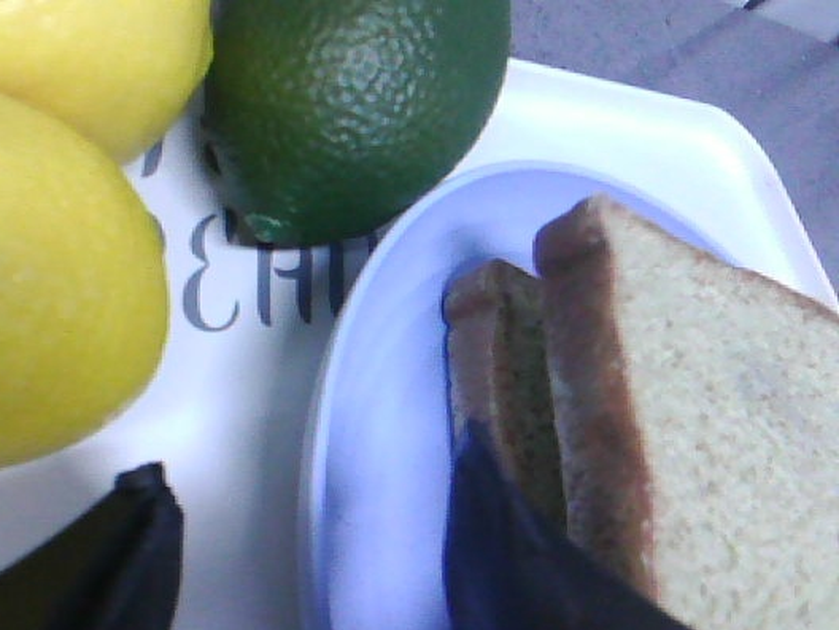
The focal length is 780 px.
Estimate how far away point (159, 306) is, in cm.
11.9
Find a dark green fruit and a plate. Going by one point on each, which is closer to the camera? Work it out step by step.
Dark green fruit: pixel (342, 104), depth ~ 15.3 cm
Plate: pixel (378, 457), depth ~ 18.5 cm
Compare the depths: 15.3 < 18.5
Closer to the camera: dark green fruit
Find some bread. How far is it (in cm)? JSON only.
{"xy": [696, 369], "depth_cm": 15.7}
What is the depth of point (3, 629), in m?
0.072
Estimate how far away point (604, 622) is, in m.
0.077
